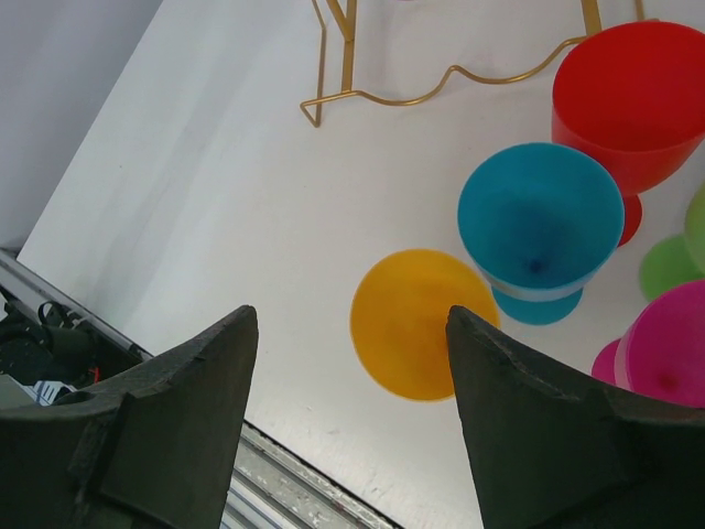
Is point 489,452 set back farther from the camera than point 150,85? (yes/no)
No.
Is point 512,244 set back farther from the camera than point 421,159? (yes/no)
No.
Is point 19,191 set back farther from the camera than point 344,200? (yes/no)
Yes.
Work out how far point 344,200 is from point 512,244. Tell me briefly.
Close to 20.9 centimeters.
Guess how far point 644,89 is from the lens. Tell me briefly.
25.7 centimeters from the camera.
